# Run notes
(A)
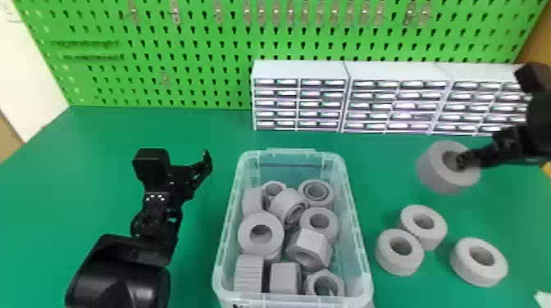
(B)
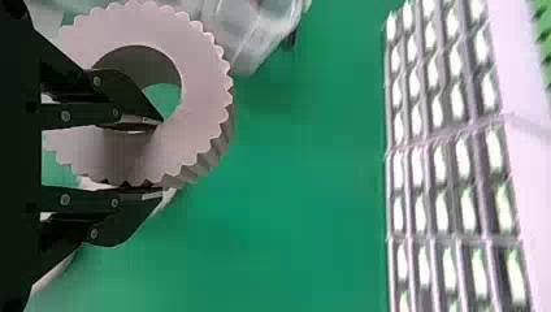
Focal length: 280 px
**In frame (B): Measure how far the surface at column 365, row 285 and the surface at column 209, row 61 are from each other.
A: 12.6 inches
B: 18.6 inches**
B

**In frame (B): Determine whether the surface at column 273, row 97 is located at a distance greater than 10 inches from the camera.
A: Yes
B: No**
A

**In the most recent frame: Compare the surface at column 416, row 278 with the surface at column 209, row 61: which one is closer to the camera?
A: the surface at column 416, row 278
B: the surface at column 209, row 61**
B

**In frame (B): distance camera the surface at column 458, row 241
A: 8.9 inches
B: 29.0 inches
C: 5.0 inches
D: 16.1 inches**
D

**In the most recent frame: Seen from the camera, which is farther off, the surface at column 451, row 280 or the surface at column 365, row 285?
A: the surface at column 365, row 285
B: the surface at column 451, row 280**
A

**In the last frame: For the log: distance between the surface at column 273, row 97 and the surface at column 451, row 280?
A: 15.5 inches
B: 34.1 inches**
A

